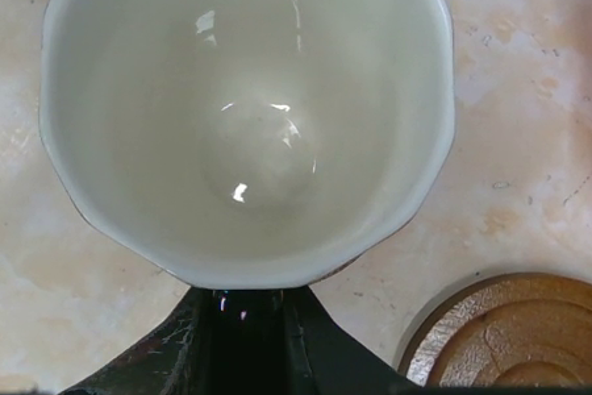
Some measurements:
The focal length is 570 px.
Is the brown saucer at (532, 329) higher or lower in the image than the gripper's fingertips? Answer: lower
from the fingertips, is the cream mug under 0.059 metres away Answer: yes
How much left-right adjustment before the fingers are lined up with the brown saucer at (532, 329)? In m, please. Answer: right by 0.104 metres
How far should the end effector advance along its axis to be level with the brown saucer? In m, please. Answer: approximately 0.024 metres
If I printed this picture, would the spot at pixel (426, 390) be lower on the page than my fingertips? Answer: yes
